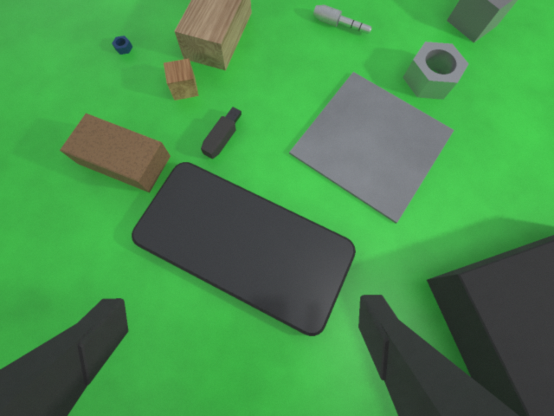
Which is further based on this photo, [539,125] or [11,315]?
[539,125]

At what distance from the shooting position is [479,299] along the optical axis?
17.1 cm

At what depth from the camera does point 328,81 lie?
261 millimetres

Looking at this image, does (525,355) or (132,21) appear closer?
(525,355)

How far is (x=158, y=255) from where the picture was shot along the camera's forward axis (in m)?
0.20

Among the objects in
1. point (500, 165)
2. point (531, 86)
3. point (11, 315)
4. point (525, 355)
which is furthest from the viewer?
point (531, 86)

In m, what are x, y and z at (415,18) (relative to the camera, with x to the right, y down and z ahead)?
(0.129, -0.175, 0.285)

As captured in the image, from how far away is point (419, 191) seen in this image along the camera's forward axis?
0.760 feet

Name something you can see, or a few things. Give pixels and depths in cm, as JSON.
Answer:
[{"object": "plug", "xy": [221, 133], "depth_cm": 22.8}, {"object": "phone", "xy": [247, 247], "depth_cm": 20.7}, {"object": "box", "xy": [116, 152], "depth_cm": 21.1}, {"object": "tile", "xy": [373, 146], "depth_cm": 23.9}, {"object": "nut", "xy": [438, 62], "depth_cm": 26.0}, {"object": "block", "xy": [181, 79], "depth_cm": 23.3}]

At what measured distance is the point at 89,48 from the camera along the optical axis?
26.5 centimetres

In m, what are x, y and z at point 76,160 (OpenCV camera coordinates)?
(-0.144, -0.034, 0.221)

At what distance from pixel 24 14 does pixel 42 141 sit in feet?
0.44

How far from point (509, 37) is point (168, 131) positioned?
31.5 centimetres

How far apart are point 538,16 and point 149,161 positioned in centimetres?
37.4

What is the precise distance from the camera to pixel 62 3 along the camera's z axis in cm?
27.9

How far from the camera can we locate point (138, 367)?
0.624ft

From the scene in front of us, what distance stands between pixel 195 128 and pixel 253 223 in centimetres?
9.3

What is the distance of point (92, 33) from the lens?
270 millimetres
